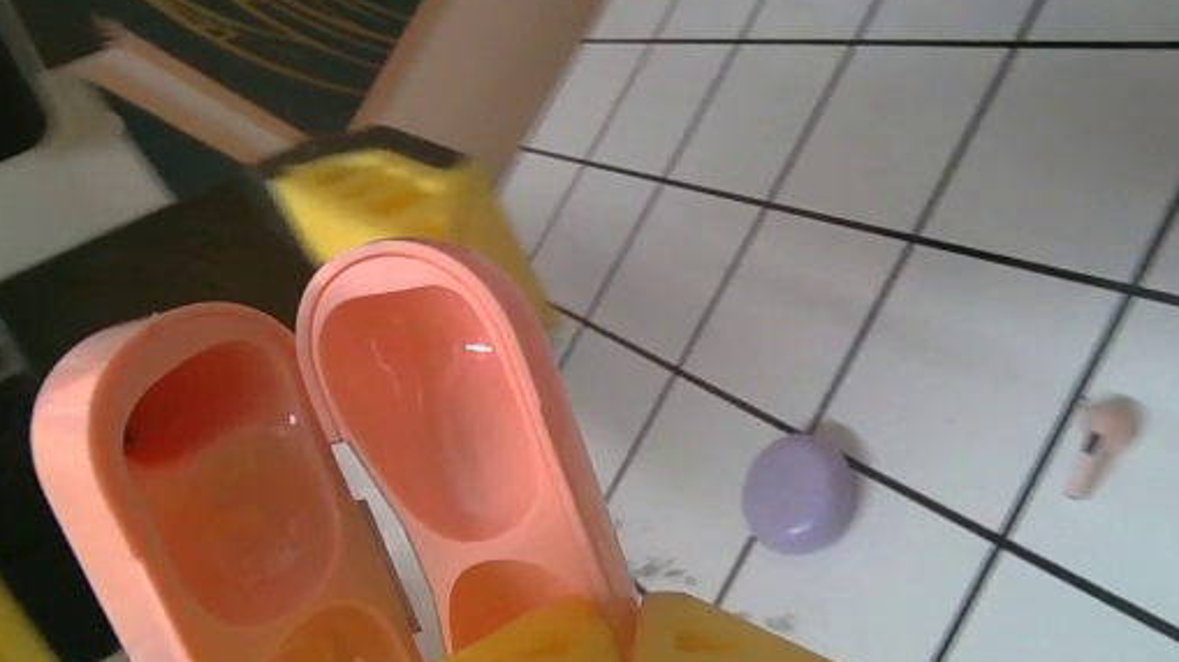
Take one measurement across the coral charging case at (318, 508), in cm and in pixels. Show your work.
Real span: about 4.4 cm
Endpoints: (95, 593), (570, 414)
Span in the image = sqrt((570 - 95)^2 + (593 - 414)^2) = 508 px
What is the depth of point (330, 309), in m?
0.08
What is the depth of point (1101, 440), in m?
0.30
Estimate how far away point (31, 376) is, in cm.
14.8
